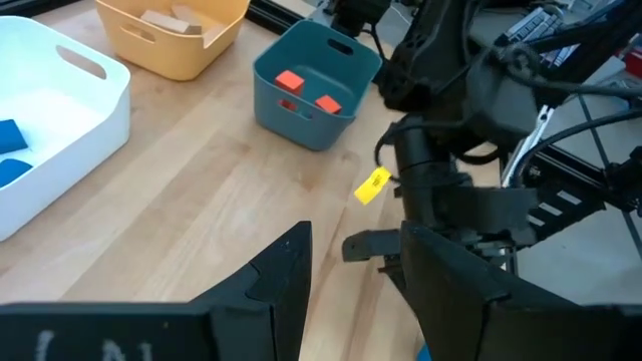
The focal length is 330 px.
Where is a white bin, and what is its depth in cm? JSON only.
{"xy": [65, 105], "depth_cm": 36.1}
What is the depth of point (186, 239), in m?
0.318
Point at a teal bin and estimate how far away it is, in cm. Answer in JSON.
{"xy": [335, 63], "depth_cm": 53.8}
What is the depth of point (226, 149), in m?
0.402
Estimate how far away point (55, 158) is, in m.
0.269
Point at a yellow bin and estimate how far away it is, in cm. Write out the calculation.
Location: (175, 54)
Opposite edges: (110, 40), (233, 40)
Size in pixels = 233 - 110 = 123 px
Actual size ≈ 16.6 cm
Distance from the camera = focal length × actual size / size in pixels = 330 × 16.6 / 123 = 44.5 cm
